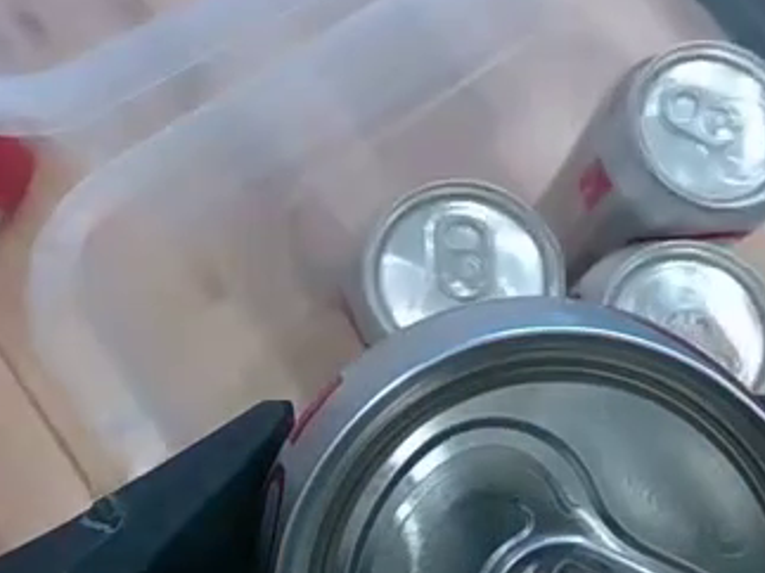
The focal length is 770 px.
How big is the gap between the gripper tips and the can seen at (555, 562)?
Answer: 0.026 meters
